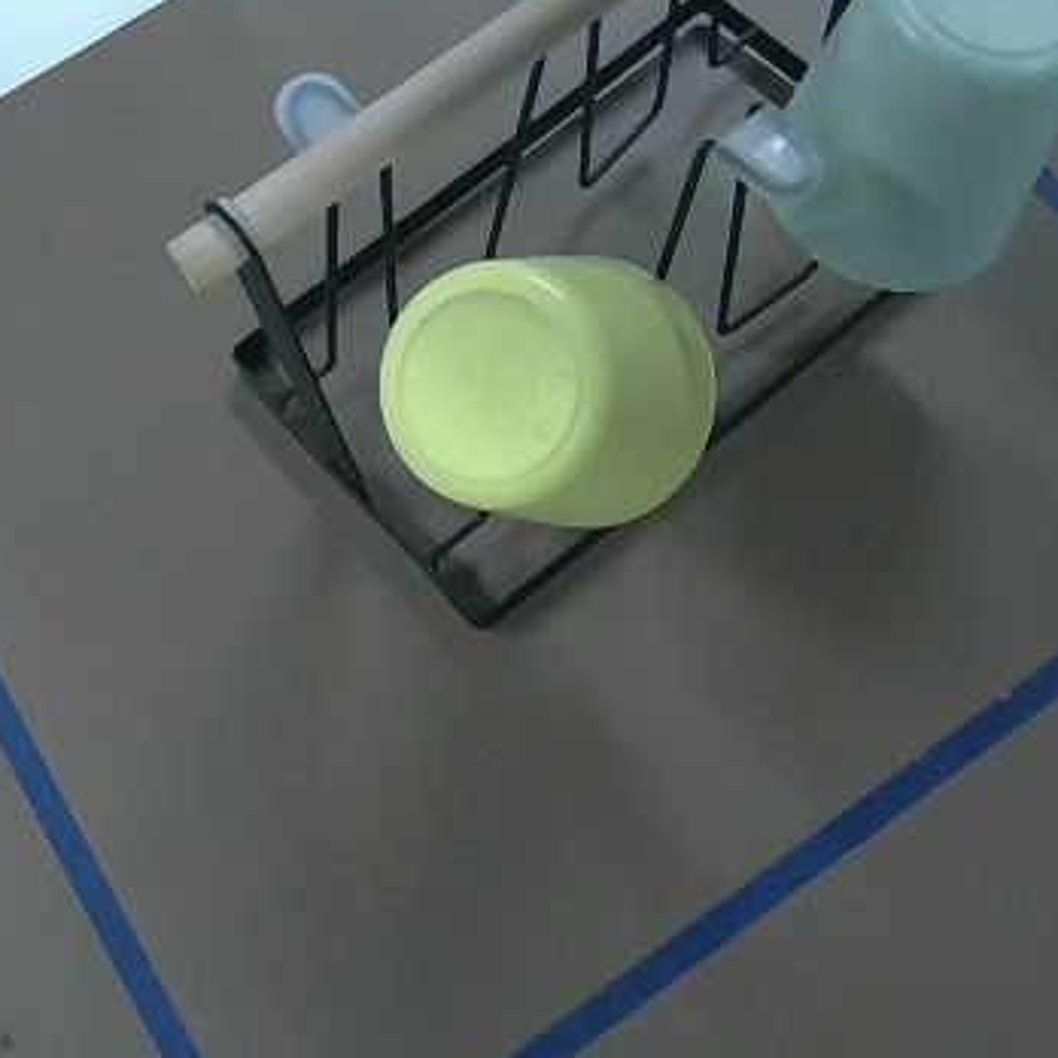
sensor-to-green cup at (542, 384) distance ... 12.6in
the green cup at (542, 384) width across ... 2.5in
